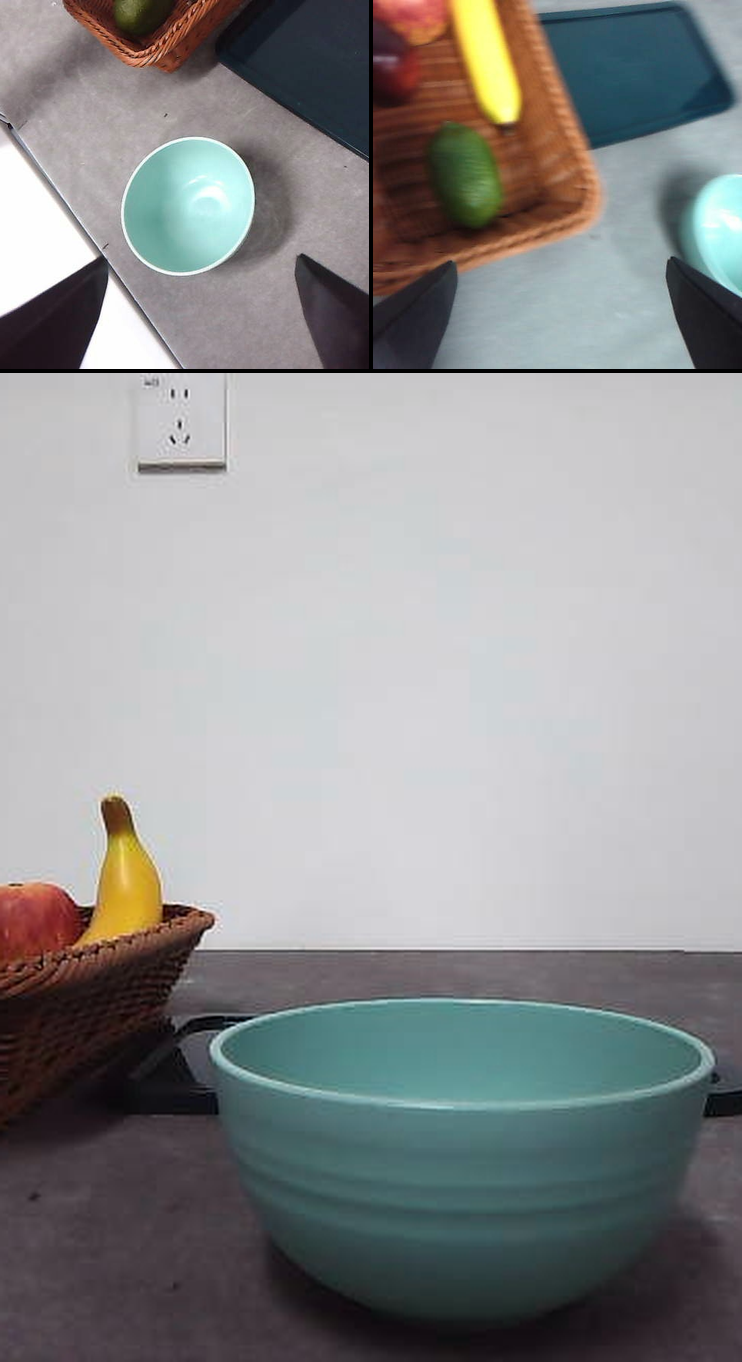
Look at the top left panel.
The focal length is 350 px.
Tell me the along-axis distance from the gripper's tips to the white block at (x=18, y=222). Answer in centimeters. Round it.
Roughly 27 centimeters.
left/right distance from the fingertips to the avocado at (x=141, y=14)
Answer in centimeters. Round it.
7 centimeters left.
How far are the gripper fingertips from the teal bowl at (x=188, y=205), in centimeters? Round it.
The gap is 23 centimeters.
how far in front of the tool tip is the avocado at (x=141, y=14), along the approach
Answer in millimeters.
About 355 millimeters, forward only.
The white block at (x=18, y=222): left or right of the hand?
From what I can see, left.
